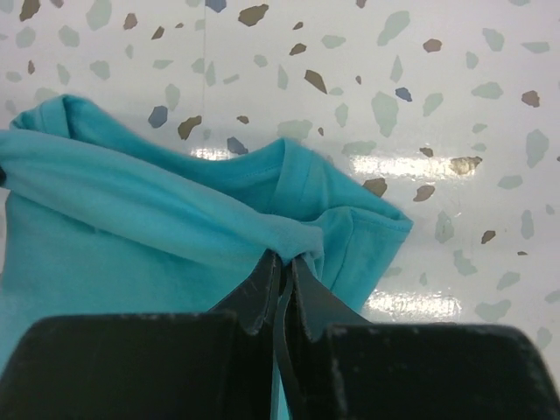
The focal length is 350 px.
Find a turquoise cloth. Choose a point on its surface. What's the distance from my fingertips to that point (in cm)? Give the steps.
Where the fingertips would meet: pixel (283, 256), depth ≈ 14.9 cm
Turquoise cloth: pixel (125, 223), depth ≈ 18.6 cm
Ahead = object depth − fingertip depth = 18.6 − 14.9 = 3.7 cm
Right of the fingertips ≈ -8.6 cm
Down from the fingertips ≈ -1.3 cm
Total distance = √(ahead² + right² + down²) = √(3.7² + (-8.6)² + (-1.3)²) = 9.5 cm
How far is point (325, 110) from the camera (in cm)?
21.6
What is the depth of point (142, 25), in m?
0.222
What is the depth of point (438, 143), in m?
0.211
